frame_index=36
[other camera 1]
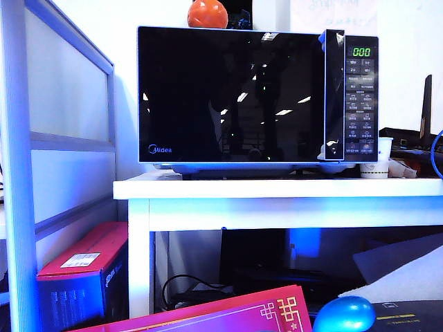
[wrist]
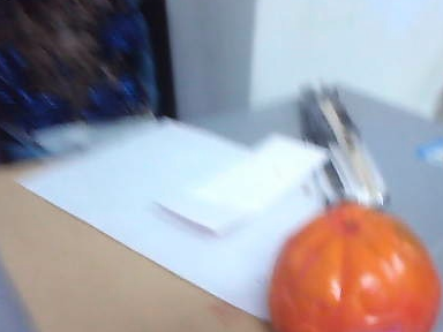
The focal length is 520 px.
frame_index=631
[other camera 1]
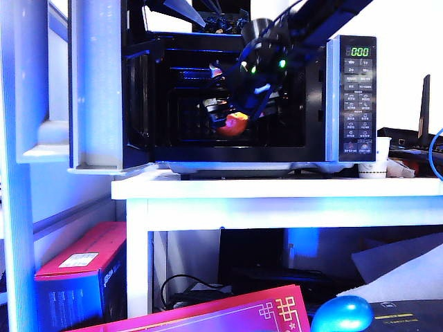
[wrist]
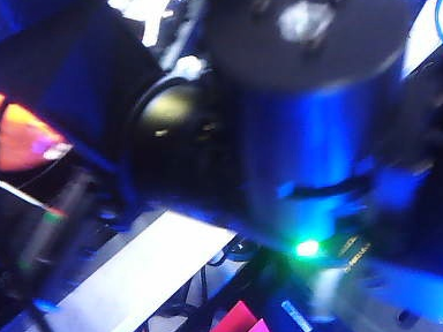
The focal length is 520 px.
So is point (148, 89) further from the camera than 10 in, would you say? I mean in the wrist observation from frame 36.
yes
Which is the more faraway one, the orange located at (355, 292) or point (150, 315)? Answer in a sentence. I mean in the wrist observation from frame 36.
Measured from the camera, the farther of the orange located at (355, 292) and point (150, 315) is point (150, 315).
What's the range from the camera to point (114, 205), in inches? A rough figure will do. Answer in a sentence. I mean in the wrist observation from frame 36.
From the lens, point (114, 205) is about 14 in away.
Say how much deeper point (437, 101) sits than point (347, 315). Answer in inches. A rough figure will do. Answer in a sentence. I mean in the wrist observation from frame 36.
Relative to the camera, point (437, 101) is deeper than point (347, 315) by 33 in.
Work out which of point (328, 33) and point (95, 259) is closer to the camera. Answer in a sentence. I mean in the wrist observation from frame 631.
Between point (328, 33) and point (95, 259), the one closer to the camera is point (328, 33).
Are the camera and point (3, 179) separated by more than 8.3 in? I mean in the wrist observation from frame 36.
yes
